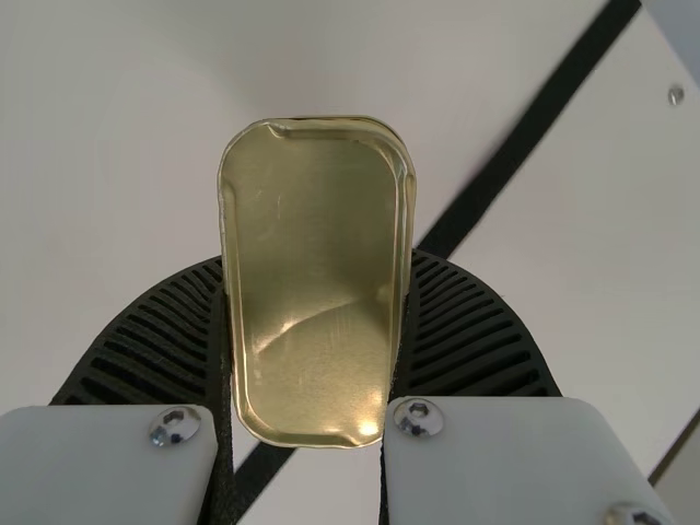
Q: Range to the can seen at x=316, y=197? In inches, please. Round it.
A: That's 4 in.
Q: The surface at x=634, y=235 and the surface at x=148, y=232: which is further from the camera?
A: The farther one is the surface at x=634, y=235.
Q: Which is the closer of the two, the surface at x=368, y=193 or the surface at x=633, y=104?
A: The surface at x=368, y=193 is the nearer one.
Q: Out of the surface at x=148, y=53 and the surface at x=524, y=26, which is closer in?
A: I'd say the surface at x=148, y=53.
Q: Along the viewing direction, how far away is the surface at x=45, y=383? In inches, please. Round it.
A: 9 in, roughly.
